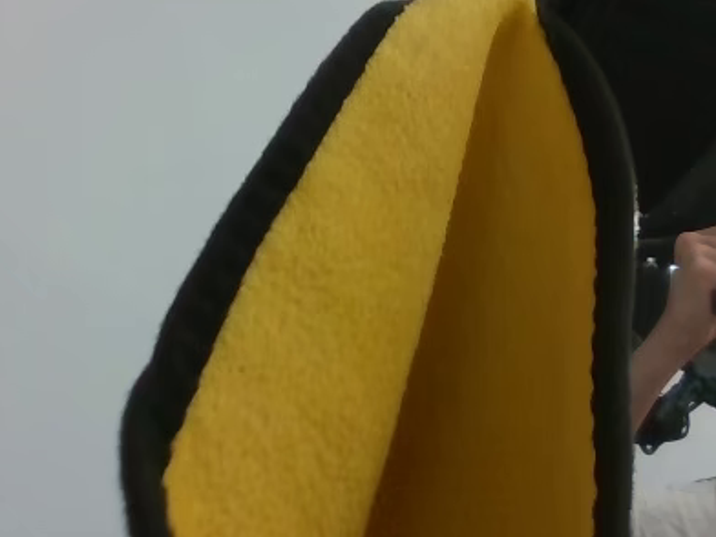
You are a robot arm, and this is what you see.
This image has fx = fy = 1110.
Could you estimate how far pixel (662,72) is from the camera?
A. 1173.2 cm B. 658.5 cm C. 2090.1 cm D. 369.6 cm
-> D.
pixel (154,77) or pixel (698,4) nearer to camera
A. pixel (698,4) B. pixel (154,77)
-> B.
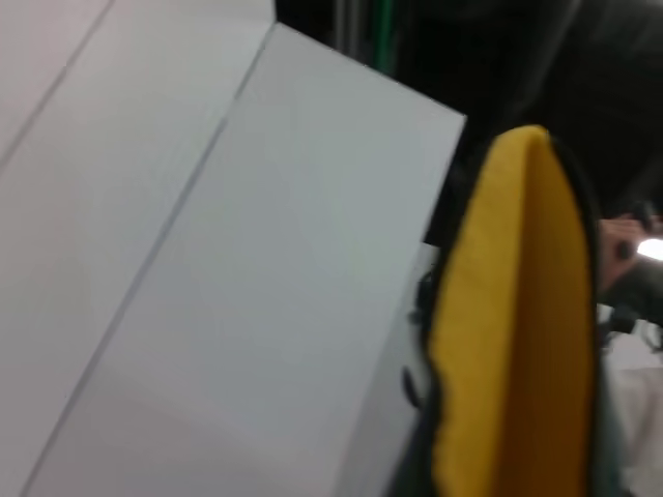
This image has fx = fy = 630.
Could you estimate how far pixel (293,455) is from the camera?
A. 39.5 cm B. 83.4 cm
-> B.
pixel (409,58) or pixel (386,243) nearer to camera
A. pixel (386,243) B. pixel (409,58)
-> A.
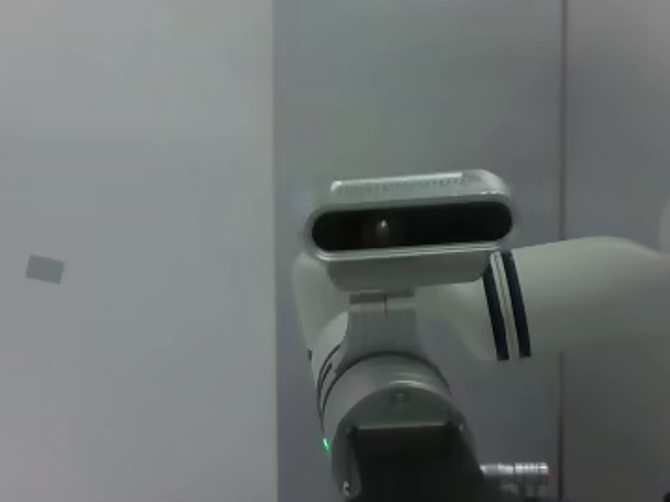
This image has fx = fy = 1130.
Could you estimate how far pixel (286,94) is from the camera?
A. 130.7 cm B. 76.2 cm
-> A.
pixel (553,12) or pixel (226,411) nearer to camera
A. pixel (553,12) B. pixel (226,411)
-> B.
